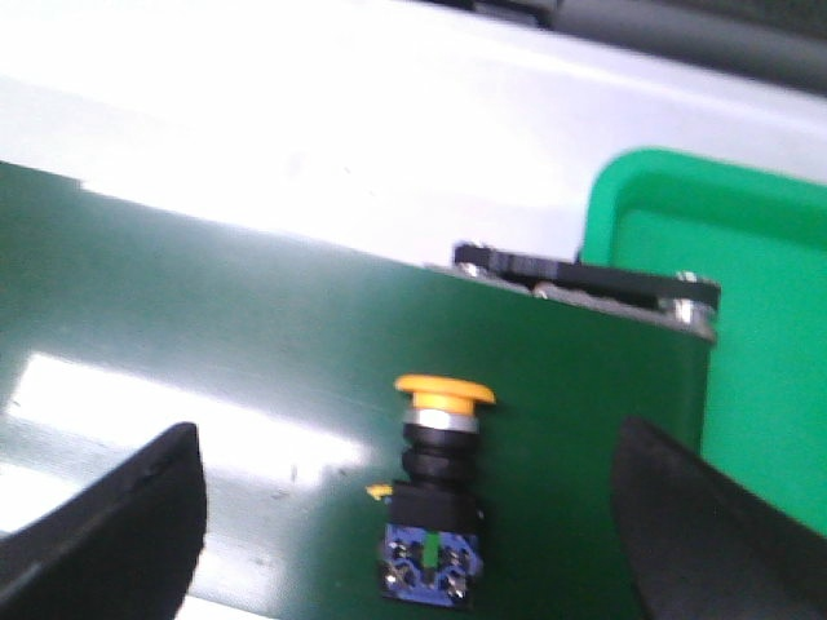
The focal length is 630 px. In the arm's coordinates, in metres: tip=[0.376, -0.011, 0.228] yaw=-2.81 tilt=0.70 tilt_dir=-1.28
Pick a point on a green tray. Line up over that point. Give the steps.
Green tray: pixel (667, 212)
Where the gripper would land: (415, 494)
Gap right in the picture ≈ 0.146 m
Gap up in the picture ≈ 0.152 m
Picture right, in the arm's axes = (cos(yaw), sin(yaw)) = (cos(-2.81), sin(-2.81)) = (-0.946, -0.326)
Picture up, in the arm's axes = (-sin(yaw), cos(yaw)) = (0.326, -0.946)
Move = gap right × picture right + gap up × picture up = 0.146 × (-0.946, -0.326) + 0.152 × (0.326, -0.946) = (-0.089, -0.191) m
Target = tip + move = (0.376, -0.011) + (-0.089, -0.191) = (0.287, -0.202) m
Length of the move = √((-0.089)² + (-0.191)²) = 0.211 m
Lined up before moving (within 0.02 m)? 0.211 ≥ 0.02, so no
